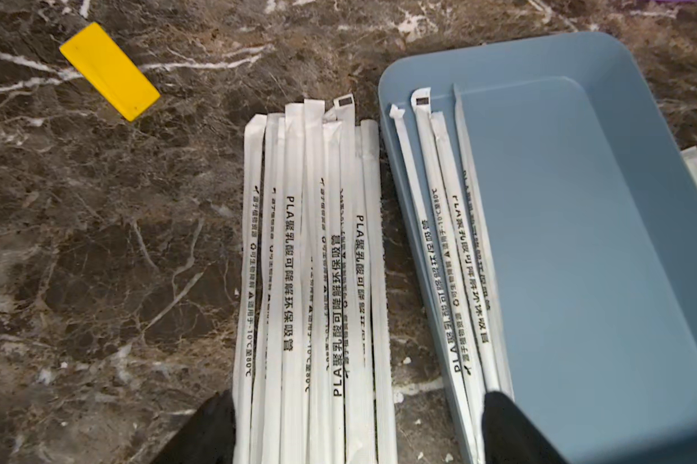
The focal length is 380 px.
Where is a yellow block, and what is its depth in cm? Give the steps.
Location: (93, 52)
Opposite edges: (93, 86), (127, 56)
Size in pixels = √((127 - 93)² + (86 - 56)²) = 45 px
True size ≈ 3.0 cm
Distance from the camera = focal length · true size / size in pixels = 380 · 3.0 / 45 = 25.3 cm
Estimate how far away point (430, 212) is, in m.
0.261
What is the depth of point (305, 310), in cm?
23.5
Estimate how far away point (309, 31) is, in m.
0.311
